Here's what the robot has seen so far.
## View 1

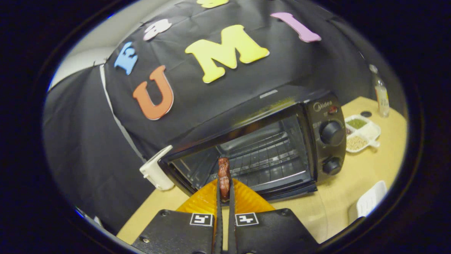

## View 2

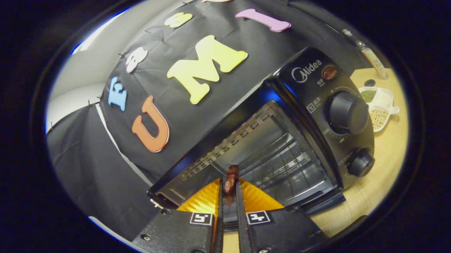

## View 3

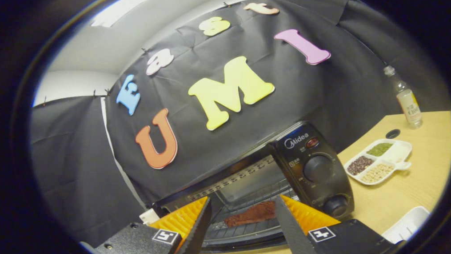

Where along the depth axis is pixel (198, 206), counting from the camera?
11.9cm
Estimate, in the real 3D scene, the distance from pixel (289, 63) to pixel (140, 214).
128.4cm
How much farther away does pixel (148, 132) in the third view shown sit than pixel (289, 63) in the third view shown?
23.5cm
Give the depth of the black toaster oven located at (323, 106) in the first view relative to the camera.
12.0cm
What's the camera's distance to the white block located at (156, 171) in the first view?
43.2cm
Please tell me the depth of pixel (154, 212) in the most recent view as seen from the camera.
40.6cm
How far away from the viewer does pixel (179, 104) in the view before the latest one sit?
55.7cm
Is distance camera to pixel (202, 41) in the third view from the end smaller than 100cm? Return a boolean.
true
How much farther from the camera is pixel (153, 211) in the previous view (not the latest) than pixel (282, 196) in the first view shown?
35.6cm
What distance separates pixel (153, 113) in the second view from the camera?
60.7cm
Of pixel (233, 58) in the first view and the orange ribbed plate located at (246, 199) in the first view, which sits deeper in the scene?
pixel (233, 58) in the first view
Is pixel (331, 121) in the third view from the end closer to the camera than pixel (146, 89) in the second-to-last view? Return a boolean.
true
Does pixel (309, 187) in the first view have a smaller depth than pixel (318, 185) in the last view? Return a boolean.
false
